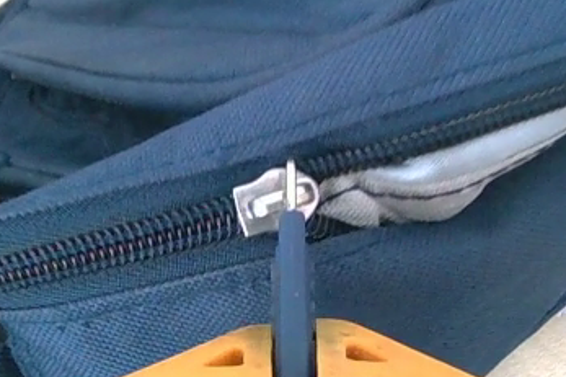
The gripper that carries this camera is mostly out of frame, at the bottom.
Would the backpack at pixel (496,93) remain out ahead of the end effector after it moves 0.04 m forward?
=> No.
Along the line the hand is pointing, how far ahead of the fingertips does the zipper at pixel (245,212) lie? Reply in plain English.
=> Depth-wise, along the approach, the zipper at pixel (245,212) lies in front of the fingers by 16 mm.
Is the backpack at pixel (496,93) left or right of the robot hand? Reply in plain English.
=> To bring the tool in line with the backpack at pixel (496,93), nudge it right.
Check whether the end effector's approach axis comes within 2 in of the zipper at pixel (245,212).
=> Yes.
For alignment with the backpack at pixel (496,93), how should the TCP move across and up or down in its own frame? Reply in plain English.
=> In the gripper frame, pointing the fingers straight at the backpack at pixel (496,93) calls for a shift of 29 mm right and 34 mm up.
